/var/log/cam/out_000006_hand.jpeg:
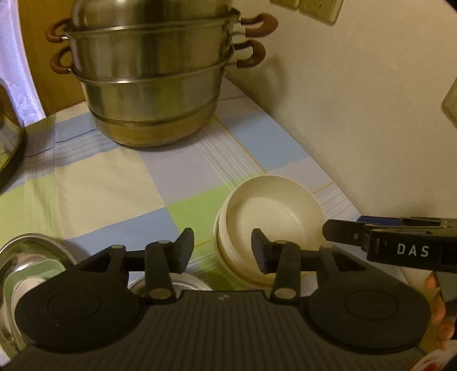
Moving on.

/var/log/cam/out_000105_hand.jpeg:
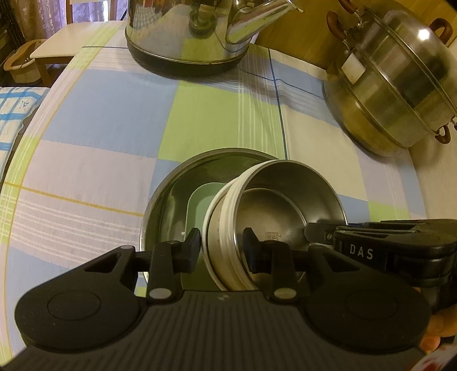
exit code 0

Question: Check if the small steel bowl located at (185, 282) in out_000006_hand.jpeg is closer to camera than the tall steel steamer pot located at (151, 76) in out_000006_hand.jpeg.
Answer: yes

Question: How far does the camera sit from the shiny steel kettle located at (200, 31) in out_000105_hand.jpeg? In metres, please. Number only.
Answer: 0.241

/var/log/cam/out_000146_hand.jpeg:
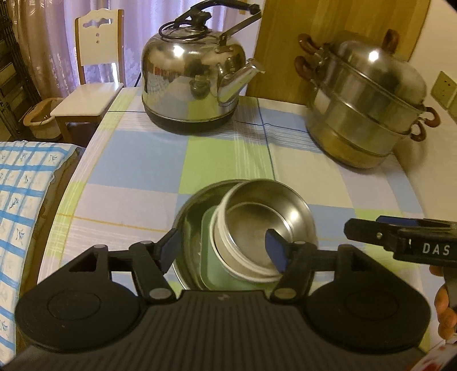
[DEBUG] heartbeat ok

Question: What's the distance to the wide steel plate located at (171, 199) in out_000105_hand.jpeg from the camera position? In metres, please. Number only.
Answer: 0.187

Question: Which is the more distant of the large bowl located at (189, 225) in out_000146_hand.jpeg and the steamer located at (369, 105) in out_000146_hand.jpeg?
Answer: steamer

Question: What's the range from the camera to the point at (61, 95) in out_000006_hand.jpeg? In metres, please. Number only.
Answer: 0.366

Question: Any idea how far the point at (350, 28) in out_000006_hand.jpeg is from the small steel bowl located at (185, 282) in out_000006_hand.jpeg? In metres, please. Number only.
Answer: 0.420

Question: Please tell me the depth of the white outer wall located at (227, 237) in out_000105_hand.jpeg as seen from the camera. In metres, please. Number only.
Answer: 0.126

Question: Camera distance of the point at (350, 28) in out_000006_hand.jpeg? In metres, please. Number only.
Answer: 0.225

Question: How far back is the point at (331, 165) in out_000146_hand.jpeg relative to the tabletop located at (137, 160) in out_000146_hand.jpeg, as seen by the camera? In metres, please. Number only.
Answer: 0.075

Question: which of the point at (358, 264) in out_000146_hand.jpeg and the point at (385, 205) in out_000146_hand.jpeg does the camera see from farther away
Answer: point at (385, 205) in out_000146_hand.jpeg

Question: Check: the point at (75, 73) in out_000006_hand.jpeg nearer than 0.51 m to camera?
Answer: yes

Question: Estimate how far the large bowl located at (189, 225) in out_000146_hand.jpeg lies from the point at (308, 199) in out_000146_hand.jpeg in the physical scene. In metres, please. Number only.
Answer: 0.214

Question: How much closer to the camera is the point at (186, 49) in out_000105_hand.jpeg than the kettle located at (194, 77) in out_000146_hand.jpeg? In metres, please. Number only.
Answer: 0.093

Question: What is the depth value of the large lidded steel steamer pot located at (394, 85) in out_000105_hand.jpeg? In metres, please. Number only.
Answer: 0.226

